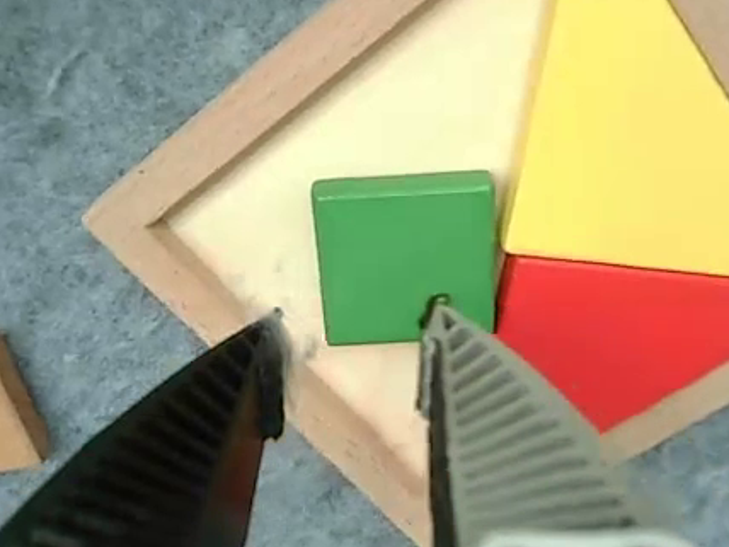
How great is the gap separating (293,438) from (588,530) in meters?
0.115

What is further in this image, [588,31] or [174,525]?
[588,31]

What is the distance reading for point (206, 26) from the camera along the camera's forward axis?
0.142 meters

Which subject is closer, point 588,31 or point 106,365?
point 588,31

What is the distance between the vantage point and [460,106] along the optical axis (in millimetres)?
148

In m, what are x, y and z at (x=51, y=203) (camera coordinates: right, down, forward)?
(-0.066, -0.015, 0.159)

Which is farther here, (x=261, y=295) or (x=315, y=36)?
(x=261, y=295)

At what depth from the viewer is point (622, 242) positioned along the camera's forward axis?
0.154 metres

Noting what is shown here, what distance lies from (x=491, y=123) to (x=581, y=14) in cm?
2.6

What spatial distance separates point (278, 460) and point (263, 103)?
0.306 ft

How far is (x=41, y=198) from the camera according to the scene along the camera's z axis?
15.8 centimetres

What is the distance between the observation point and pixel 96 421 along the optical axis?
7.33 inches

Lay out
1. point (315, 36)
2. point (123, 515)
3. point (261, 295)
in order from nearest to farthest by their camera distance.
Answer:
point (123, 515) < point (315, 36) < point (261, 295)

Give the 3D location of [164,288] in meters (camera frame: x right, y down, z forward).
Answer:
(-0.041, 0.003, 0.158)

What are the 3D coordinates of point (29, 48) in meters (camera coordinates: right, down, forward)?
(-0.064, -0.043, 0.143)

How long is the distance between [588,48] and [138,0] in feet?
0.271

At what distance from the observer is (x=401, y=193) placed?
0.482ft

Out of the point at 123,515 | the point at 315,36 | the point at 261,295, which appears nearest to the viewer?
the point at 123,515

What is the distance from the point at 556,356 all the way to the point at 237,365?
78 mm

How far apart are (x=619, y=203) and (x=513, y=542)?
0.291ft

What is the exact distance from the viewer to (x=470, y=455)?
0.311ft

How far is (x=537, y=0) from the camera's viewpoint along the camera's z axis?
139 mm

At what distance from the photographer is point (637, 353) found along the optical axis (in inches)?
6.54
